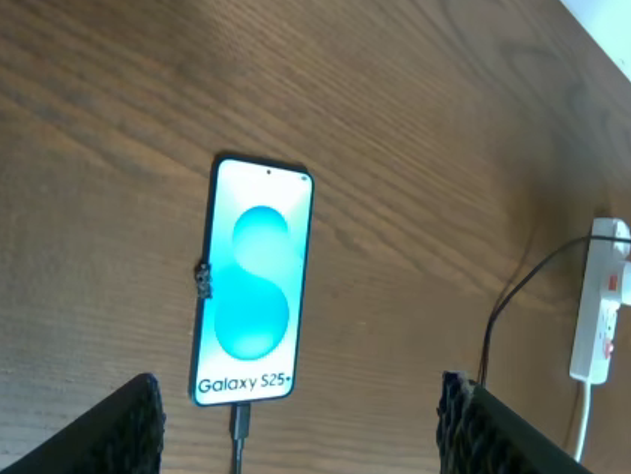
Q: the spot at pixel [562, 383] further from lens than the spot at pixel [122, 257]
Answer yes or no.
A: yes
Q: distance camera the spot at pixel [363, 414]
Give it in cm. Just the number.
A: 39.6
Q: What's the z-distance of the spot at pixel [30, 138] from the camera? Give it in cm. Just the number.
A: 24.6
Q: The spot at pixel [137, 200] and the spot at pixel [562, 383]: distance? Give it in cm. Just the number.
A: 54.8
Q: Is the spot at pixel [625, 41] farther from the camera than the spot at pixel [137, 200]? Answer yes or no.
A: yes
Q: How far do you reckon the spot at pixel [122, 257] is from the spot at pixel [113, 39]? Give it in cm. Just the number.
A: 12.2
